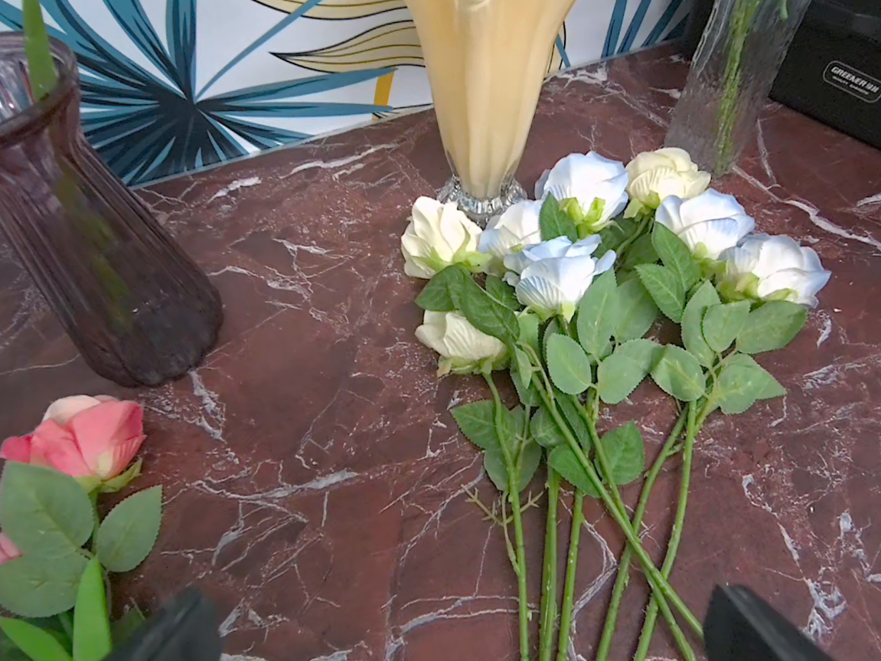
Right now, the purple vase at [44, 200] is 31.4 cm from the gripper tips.
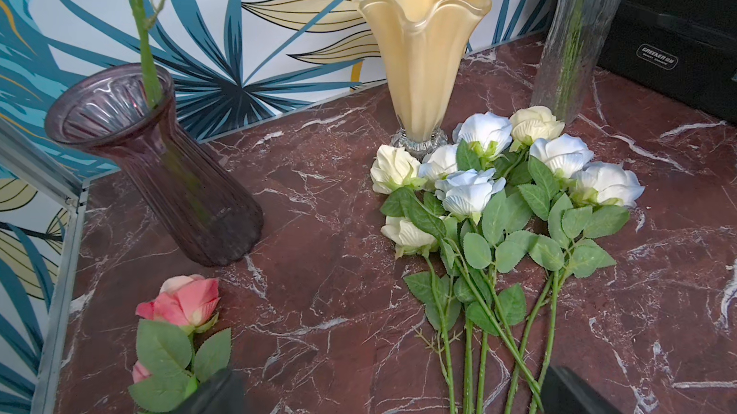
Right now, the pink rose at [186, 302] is 33.2 cm from the gripper tips.
